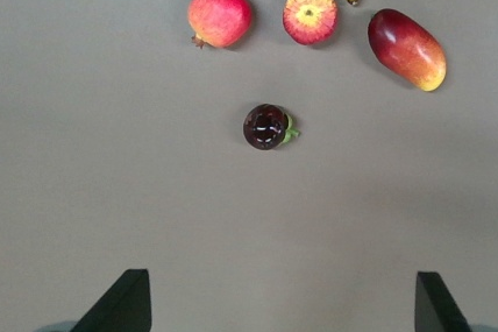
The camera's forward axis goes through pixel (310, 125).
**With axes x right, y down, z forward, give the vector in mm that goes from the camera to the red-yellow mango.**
[121, -92, 561]

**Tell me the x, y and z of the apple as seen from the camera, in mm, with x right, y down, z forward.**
[1, -131, 554]

